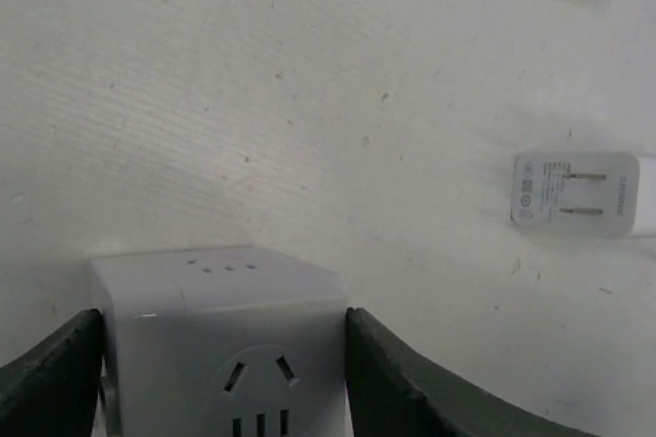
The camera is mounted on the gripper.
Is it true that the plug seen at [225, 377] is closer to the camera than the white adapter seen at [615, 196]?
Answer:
yes
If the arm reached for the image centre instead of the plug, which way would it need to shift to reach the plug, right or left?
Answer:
left
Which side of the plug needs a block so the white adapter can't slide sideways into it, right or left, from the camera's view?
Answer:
right
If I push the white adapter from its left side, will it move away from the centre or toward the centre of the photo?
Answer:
away from the centre
